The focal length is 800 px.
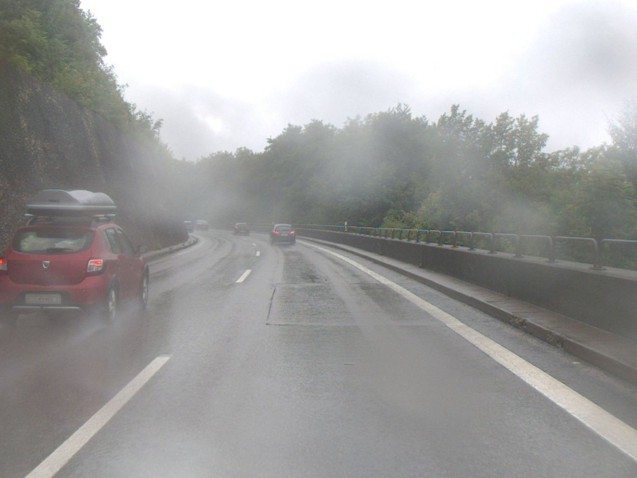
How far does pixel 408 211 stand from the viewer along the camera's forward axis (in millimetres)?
71672

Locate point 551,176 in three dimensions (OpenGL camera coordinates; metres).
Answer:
(2.73, 0.70, -9.45)

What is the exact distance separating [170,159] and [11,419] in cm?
5706

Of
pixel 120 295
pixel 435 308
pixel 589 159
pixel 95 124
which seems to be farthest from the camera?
pixel 95 124

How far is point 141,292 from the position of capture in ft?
43.5

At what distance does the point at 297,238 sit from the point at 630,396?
5095cm

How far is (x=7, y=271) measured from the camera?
402 inches

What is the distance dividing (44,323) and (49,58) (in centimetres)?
2515

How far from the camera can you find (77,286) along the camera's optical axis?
10366mm

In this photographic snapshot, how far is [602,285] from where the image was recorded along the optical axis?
9.24 m

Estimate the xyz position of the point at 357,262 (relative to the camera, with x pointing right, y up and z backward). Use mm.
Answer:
(1514, -867, -31377)

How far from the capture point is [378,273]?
81.9 feet

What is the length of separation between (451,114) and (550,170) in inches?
1422

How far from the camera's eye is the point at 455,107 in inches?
1758

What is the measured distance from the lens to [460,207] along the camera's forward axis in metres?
44.7

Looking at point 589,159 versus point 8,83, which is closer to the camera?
point 589,159

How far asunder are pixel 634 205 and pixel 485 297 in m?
5.80

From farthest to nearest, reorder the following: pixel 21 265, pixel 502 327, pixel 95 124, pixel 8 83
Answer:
pixel 95 124, pixel 8 83, pixel 502 327, pixel 21 265

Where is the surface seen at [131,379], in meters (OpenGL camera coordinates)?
(-1.86, -1.33, -7.99)

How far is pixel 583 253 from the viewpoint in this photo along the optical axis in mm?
9367

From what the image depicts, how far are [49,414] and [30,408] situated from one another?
0.83 feet

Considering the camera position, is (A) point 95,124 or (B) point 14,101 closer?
(B) point 14,101

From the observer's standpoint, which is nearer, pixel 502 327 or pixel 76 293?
pixel 76 293
